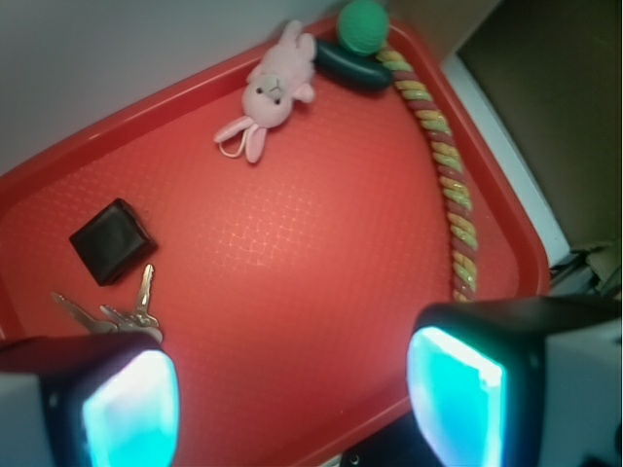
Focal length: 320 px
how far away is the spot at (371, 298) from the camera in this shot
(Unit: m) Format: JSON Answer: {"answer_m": 0.254}
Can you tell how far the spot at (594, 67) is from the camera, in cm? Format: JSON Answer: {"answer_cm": 19.1}
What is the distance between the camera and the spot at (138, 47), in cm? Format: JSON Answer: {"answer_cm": 20.5}
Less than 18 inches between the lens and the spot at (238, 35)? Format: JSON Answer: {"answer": true}
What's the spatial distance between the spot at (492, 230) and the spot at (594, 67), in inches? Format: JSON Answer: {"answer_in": 5.5}
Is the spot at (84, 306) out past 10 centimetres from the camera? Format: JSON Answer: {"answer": true}
